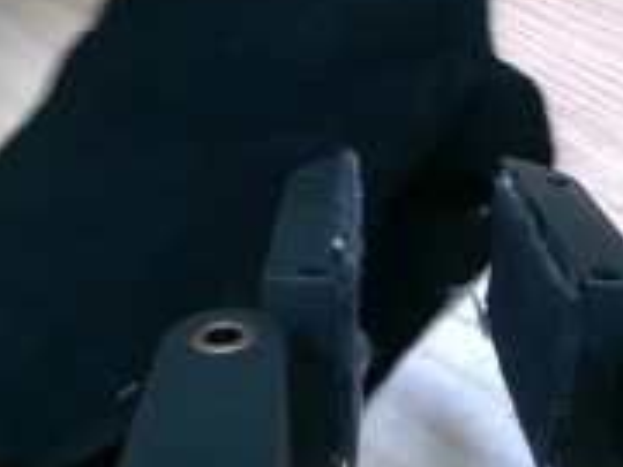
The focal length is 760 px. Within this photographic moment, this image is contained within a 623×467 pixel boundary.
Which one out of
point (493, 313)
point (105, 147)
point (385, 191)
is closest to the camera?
point (493, 313)

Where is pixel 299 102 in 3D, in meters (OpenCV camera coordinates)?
(-0.002, -0.028, 0.161)

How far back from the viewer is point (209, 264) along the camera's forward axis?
13.3 centimetres

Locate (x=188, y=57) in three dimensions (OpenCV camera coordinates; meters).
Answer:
(-0.027, -0.040, 0.171)

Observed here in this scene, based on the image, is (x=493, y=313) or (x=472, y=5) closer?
(x=493, y=313)

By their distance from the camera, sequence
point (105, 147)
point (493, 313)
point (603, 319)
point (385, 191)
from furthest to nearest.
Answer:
point (105, 147) > point (385, 191) > point (493, 313) > point (603, 319)

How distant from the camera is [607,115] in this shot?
0.156 metres

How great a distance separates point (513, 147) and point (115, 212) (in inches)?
3.05

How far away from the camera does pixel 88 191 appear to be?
0.487 feet

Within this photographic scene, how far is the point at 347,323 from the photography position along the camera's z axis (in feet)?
0.257

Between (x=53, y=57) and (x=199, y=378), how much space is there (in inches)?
5.18

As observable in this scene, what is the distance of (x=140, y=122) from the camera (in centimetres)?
16.2

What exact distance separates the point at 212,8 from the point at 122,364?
0.312 feet

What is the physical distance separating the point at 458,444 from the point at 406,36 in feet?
0.297

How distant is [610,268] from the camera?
0.071m

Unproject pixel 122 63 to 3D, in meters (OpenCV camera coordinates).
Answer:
(-0.042, -0.038, 0.171)

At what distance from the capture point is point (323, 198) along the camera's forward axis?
0.291 feet

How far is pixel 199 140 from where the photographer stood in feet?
0.514

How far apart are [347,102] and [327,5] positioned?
0.103 ft

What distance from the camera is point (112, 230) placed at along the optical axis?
14.1cm

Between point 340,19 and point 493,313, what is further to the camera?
point 340,19

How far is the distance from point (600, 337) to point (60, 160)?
4.65 inches

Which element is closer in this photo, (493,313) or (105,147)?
(493,313)
